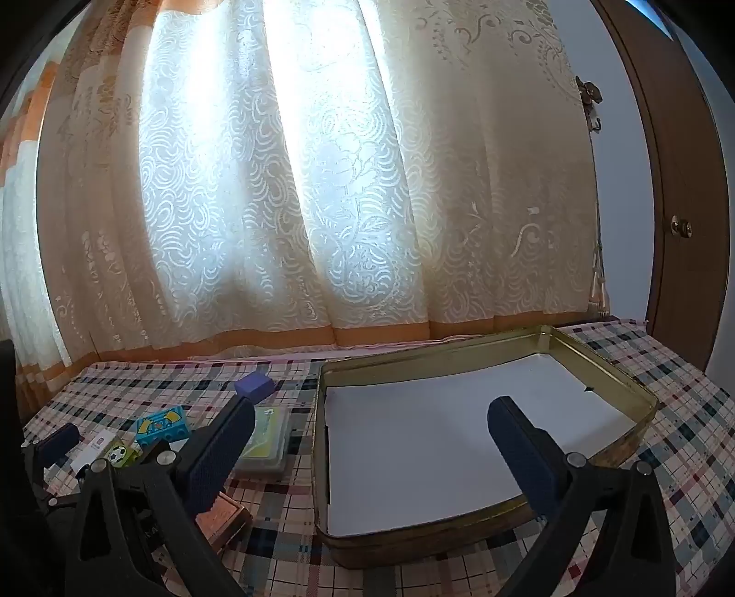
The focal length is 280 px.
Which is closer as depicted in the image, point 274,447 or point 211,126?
point 274,447

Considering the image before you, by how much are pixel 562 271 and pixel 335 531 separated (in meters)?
0.461

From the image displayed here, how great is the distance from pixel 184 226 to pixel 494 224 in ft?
1.512

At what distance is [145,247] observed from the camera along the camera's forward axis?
13.13 inches

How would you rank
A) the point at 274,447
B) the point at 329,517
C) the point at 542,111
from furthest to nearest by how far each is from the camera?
the point at 542,111, the point at 274,447, the point at 329,517

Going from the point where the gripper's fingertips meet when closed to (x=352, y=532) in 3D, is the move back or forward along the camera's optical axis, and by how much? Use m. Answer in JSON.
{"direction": "forward", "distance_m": 0.023}

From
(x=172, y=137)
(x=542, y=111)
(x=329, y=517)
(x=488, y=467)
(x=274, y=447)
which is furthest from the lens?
(x=172, y=137)

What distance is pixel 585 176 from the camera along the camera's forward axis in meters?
0.309

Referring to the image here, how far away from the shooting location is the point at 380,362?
0.300 m

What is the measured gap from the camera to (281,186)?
321 millimetres

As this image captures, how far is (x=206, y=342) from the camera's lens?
0.422 meters

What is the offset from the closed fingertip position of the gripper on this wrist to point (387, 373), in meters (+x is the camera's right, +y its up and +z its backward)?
(0.017, -0.026, -0.174)

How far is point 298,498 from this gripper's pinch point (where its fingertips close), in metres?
0.132

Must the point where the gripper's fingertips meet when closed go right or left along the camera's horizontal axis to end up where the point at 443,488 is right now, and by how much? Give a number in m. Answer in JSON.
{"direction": "right", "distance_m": 0.053}

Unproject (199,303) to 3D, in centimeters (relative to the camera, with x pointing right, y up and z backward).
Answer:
(-28.1, 2.1, -40.2)

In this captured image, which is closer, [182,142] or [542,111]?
[542,111]

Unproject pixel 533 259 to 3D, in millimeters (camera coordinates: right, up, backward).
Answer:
(244, 85, -367)

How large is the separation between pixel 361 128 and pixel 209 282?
32.8 centimetres

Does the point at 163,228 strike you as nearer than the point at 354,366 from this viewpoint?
No

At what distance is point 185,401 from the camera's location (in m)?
0.310

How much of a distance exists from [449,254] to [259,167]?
283 millimetres

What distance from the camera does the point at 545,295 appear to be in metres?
0.396

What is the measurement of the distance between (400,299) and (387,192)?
14.7 centimetres

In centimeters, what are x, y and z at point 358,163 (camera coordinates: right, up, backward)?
(-1.6, 19.0, -31.3)

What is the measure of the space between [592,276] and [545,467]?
0.486 meters

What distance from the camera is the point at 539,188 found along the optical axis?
32.2 cm

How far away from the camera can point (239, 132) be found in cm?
29.1
